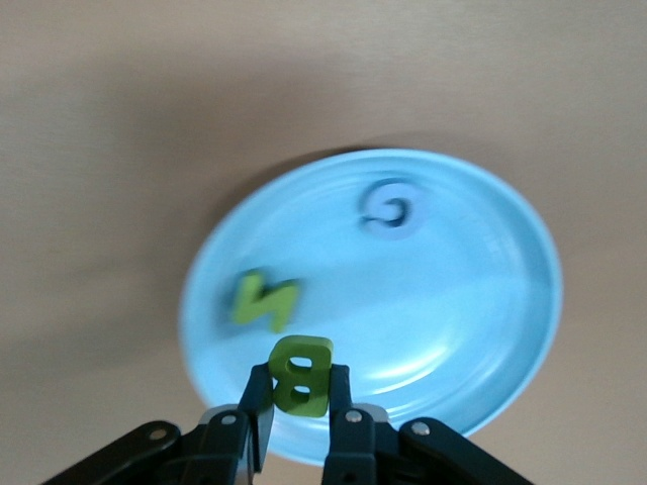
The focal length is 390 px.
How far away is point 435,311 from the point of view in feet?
0.740

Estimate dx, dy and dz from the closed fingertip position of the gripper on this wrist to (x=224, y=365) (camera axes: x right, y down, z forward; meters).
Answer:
(-0.045, 0.008, 0.053)

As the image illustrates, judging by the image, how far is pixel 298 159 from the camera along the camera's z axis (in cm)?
19.1

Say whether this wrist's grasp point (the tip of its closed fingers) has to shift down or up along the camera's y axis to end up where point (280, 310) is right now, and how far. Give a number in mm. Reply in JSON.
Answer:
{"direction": "up", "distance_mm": 23}

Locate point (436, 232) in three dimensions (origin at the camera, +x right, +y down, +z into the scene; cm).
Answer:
(5.8, -0.6, 20.6)

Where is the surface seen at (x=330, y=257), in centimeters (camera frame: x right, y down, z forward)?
(0.2, 0.7, 20.8)

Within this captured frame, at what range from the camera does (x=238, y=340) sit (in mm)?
218

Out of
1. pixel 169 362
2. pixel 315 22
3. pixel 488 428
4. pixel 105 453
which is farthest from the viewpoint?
pixel 488 428

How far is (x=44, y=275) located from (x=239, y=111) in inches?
5.30

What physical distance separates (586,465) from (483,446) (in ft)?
0.299

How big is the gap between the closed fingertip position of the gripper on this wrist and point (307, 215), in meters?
0.080

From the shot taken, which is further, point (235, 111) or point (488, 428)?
point (488, 428)

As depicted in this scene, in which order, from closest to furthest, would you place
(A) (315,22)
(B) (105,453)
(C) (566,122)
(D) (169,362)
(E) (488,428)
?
1. (B) (105,453)
2. (A) (315,22)
3. (C) (566,122)
4. (D) (169,362)
5. (E) (488,428)

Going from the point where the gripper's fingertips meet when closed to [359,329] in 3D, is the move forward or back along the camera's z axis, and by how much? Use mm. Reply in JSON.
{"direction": "forward", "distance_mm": 64}

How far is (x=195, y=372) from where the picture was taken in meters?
0.206

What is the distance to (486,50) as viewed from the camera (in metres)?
0.177

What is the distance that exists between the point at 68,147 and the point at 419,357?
0.219 metres

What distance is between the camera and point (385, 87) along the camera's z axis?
0.180 meters

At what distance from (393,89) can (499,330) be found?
0.147 meters

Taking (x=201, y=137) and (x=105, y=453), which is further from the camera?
(x=201, y=137)

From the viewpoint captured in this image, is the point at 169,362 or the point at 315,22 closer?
the point at 315,22

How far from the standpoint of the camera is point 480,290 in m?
0.219

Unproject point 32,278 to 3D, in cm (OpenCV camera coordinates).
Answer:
(-15.4, 1.8, 20.4)

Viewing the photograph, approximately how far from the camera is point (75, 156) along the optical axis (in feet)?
0.596

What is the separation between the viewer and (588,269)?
0.748 ft

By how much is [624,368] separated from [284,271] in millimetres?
239
